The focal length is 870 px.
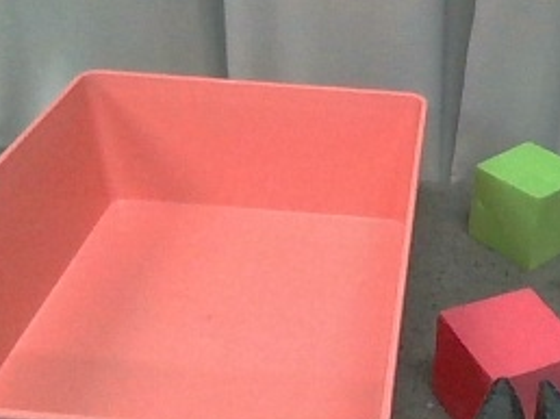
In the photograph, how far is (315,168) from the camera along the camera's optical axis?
2.082 ft

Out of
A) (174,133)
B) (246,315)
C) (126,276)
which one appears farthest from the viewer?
(174,133)

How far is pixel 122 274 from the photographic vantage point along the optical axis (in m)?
0.599

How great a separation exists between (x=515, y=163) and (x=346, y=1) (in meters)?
0.176

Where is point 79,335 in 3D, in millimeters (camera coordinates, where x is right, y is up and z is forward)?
(-119, -77, 548)

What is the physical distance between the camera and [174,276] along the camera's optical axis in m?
0.595

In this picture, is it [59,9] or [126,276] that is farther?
[59,9]

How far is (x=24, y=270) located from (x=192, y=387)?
0.430ft

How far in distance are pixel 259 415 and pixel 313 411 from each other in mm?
30

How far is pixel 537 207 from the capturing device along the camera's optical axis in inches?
22.33

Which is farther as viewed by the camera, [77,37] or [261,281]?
[77,37]

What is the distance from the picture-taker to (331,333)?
1.765 feet

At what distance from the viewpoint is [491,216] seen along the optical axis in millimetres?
607

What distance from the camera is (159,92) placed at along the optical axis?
2.065 feet

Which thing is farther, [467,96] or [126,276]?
[467,96]

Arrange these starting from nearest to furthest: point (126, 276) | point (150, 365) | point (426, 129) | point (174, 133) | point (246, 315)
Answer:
1. point (150, 365)
2. point (246, 315)
3. point (126, 276)
4. point (174, 133)
5. point (426, 129)

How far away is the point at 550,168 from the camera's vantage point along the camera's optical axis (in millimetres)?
597

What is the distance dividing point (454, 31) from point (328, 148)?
14.1cm

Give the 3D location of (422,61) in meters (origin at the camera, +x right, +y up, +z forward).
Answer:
(0.109, 0.113, 0.663)

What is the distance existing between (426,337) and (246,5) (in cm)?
29.3

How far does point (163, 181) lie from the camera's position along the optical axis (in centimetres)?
66.5

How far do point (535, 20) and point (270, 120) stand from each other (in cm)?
20.6

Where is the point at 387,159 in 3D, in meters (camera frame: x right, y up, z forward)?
(0.077, 0.036, 0.620)
